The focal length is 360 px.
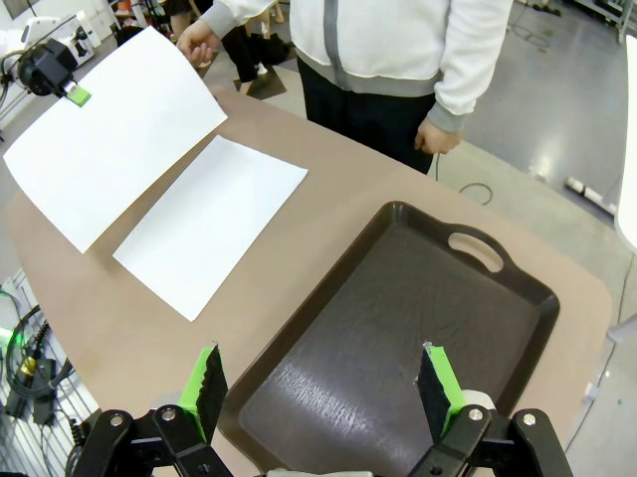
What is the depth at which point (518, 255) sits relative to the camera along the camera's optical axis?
432mm

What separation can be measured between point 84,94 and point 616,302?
180.6 cm

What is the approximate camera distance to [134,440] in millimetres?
82

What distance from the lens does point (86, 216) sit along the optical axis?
0.429m

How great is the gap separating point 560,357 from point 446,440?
1.297 ft

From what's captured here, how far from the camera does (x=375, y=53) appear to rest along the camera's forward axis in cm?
51.8

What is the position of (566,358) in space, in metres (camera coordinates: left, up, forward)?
(-0.311, -0.133, 0.353)

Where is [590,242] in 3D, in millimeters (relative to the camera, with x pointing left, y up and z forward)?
(-1248, 29, 1292)

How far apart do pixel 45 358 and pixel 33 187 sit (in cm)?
42.5

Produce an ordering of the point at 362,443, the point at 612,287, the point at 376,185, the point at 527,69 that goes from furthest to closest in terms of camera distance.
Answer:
the point at 527,69
the point at 612,287
the point at 376,185
the point at 362,443

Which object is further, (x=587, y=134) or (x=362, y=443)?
(x=587, y=134)

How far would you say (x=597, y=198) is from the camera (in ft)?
4.399

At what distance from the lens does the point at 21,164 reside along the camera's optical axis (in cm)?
36.1

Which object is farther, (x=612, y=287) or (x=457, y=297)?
(x=612, y=287)

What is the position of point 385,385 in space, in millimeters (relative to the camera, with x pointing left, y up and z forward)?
(-85, -159, 399)

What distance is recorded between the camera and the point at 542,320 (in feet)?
1.264

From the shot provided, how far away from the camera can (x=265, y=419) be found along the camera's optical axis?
1.344 feet

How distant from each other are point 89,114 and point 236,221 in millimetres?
270

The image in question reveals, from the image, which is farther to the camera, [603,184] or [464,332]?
[603,184]

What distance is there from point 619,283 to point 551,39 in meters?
2.044

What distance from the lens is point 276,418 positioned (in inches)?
16.19

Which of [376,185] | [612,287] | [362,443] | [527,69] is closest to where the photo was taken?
[362,443]

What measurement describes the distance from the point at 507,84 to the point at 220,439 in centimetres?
231.4
